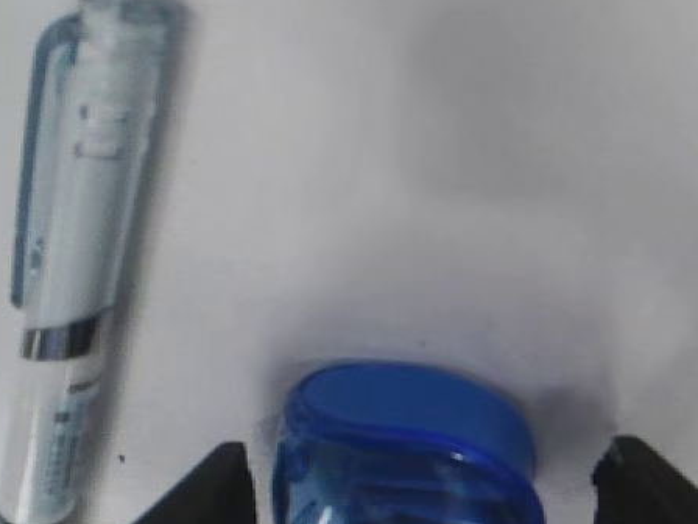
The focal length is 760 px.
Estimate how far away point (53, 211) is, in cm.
10.1
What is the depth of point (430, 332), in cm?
11.6
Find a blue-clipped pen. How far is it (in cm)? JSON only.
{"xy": [75, 315], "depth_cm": 10.8}
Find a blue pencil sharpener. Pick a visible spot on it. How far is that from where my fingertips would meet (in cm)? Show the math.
Where the fingertips would meet: at (421, 461), depth ≈ 12.1 cm
Blue pencil sharpener: at (402, 495), depth ≈ 10.9 cm
Ahead = object depth - fingertip depth = 10.9 - 12.1 = -1.2 cm
Right of the fingertips ≈ -0.3 cm
Down from the fingertips ≈ 0.2 cm
Total distance = sqrt(ahead^2 + right^2 + down^2) = sqrt((-1.2)^2 + (-0.3)^2 + 0.2^2) = 1.3 cm
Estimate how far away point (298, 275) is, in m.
0.11
